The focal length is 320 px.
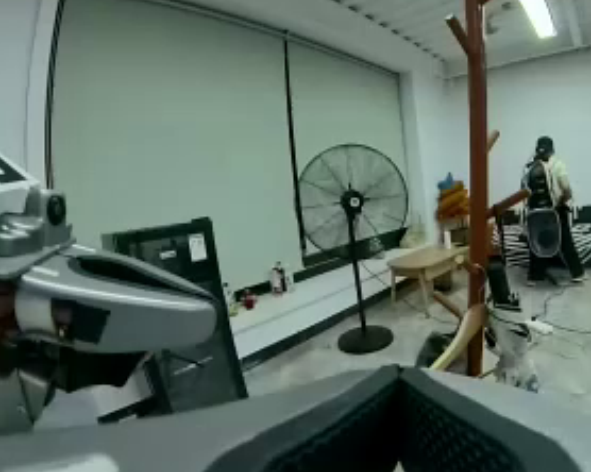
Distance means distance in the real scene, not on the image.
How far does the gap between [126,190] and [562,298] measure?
127.67 inches

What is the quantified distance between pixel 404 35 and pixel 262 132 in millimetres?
2029

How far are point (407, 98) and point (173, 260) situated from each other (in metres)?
3.23

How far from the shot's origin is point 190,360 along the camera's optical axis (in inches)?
50.34

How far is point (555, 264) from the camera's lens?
2.63 metres

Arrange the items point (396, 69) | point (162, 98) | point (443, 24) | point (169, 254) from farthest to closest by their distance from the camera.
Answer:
point (396, 69) > point (443, 24) > point (162, 98) > point (169, 254)

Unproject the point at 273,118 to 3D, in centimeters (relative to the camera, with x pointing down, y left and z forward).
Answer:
(-93.8, 20.7, 256.2)

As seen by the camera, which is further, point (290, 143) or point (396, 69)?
point (396, 69)

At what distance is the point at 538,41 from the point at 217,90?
359.8 cm

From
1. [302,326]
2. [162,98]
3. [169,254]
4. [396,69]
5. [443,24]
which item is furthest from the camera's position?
[396,69]

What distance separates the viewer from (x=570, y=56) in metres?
2.50

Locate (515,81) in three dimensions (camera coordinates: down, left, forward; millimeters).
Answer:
(-1975, -2657, 3123)

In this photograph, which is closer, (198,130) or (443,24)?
(198,130)

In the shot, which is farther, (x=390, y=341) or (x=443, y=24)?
(x=443, y=24)

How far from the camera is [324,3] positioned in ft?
7.96

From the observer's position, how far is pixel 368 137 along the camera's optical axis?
3188 mm

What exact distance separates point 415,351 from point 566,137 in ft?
10.31

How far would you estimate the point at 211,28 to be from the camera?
220.0 cm

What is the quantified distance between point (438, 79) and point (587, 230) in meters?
2.69

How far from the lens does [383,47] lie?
292.3cm

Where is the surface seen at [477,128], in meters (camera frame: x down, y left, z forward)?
(-0.179, -0.291, 0.452)

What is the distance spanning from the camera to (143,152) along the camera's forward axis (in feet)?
6.67

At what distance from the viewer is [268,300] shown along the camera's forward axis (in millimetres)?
2392
